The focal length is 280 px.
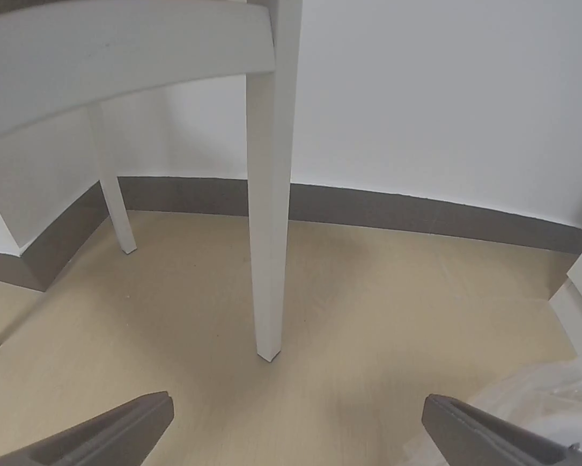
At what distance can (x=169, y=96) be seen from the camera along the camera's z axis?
19.46 inches

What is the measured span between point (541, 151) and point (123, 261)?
93.7cm

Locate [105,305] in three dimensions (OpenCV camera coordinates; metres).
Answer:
(-0.324, 0.119, 0.420)

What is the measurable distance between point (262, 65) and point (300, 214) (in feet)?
1.609

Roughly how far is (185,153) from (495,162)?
674 mm

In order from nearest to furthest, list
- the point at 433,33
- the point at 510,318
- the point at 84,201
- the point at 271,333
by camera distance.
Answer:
1. the point at 271,333
2. the point at 433,33
3. the point at 510,318
4. the point at 84,201

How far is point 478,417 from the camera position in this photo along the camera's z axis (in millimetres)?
60

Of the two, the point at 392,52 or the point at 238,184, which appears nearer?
the point at 392,52

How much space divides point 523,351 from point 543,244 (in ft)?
1.423

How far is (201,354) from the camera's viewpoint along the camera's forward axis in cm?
36.9

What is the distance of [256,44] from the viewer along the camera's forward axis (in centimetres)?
13.9

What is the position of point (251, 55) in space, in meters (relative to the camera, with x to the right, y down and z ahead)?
(-0.022, -0.098, 0.139)

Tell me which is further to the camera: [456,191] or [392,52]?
[456,191]

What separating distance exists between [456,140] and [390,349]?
431 mm

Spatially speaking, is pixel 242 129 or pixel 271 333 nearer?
pixel 271 333

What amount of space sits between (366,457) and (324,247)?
394mm

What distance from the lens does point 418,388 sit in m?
0.339

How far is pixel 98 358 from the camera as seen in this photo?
0.340 meters

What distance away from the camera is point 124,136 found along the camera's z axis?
21.39 inches

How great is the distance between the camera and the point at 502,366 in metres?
0.361

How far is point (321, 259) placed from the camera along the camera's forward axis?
0.547m

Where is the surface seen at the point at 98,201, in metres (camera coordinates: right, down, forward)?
(-0.459, -0.085, 0.587)

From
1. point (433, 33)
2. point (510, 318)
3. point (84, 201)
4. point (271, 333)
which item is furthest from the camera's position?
point (84, 201)
